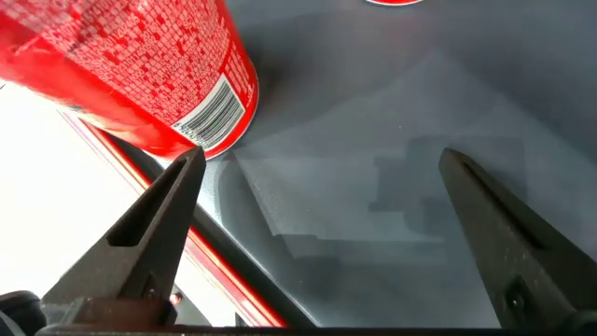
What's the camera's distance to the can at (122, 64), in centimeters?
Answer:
7.9
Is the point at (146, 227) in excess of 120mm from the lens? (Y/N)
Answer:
N
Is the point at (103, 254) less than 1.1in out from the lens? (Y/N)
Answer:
N
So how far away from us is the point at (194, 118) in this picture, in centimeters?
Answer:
11.4
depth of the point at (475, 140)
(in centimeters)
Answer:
14.3
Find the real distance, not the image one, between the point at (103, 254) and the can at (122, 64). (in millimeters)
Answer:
48
